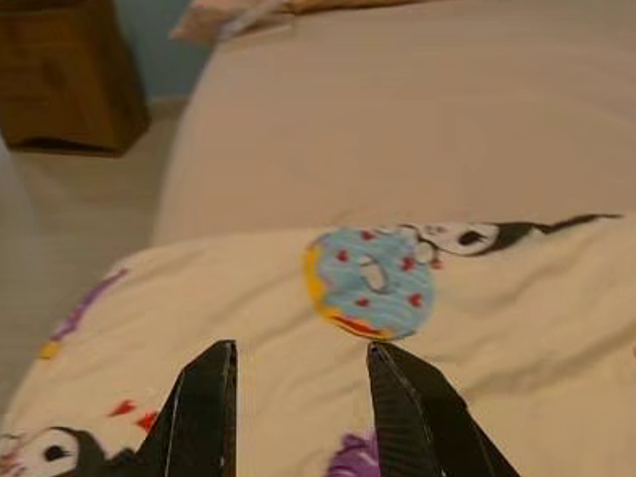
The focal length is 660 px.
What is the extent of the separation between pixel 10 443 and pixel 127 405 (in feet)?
0.358

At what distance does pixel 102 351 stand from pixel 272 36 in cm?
81.4

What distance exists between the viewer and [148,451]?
8.0cm

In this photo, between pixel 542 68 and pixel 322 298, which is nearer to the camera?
pixel 322 298

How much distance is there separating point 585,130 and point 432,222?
0.304 metres

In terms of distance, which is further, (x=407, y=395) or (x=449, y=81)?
(x=449, y=81)

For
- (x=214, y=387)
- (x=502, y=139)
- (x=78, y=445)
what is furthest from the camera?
(x=502, y=139)

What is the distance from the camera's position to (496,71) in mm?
999

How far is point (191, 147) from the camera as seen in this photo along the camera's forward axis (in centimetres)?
89.1

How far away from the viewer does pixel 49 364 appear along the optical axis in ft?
1.971

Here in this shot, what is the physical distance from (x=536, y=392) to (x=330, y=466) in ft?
0.569

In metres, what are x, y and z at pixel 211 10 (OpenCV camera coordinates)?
(-0.213, -0.454, 1.348)

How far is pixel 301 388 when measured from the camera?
54.0 centimetres

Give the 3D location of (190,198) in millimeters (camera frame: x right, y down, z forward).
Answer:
(-150, -47, 786)

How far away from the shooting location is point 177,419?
0.084m

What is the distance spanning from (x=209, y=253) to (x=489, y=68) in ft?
1.860

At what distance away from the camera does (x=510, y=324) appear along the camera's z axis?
571 millimetres

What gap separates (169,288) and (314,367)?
167 mm

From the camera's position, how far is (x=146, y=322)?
0.599 metres

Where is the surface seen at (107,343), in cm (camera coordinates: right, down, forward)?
(-19.0, 9.7, 58.9)

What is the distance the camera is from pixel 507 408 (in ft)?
1.719

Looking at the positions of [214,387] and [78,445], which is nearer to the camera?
[214,387]

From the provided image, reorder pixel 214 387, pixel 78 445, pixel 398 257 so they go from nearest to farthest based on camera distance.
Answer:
pixel 214 387 → pixel 78 445 → pixel 398 257
